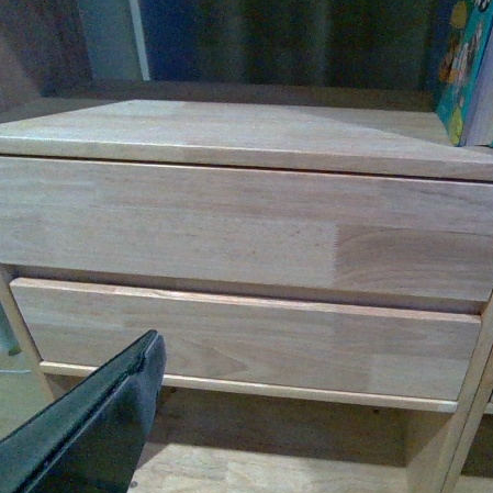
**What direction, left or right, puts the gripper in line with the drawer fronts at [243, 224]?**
Looks like left.

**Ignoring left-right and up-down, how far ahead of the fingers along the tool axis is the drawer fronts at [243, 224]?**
The drawer fronts at [243, 224] is 319 millimeters ahead.

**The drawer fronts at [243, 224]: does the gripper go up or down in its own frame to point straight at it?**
You'd move down.

